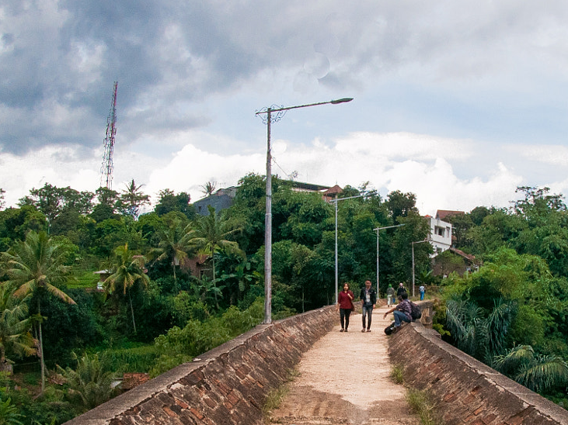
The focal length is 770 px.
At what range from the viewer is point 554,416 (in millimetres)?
4865

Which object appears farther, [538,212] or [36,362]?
[36,362]

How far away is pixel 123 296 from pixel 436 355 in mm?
36761

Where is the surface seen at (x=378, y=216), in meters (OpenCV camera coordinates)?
(5.90, 0.37, 46.68)

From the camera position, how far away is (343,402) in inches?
333

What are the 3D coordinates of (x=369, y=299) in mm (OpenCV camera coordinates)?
(2267, 2322, 19778)

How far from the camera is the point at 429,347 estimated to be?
10615 mm

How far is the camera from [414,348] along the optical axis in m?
11.5

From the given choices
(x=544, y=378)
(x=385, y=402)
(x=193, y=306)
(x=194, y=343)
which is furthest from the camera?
(x=193, y=306)

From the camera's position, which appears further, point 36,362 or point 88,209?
point 88,209

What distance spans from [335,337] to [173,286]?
97.6ft

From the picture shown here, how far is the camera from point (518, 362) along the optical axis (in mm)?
13667

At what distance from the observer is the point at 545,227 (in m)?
24.4

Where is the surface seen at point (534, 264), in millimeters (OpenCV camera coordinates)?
(6256, 1327, 18479)

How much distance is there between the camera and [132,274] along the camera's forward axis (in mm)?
43070

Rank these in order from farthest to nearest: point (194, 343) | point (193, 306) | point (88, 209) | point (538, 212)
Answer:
1. point (88, 209)
2. point (193, 306)
3. point (538, 212)
4. point (194, 343)

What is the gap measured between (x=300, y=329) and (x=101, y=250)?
41819 mm

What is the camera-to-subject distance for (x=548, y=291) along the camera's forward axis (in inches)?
701

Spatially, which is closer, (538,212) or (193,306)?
(538,212)

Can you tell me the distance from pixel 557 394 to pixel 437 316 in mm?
3067

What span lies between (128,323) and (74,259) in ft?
19.6

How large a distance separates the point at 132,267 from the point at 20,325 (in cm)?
954

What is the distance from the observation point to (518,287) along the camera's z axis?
51.5ft
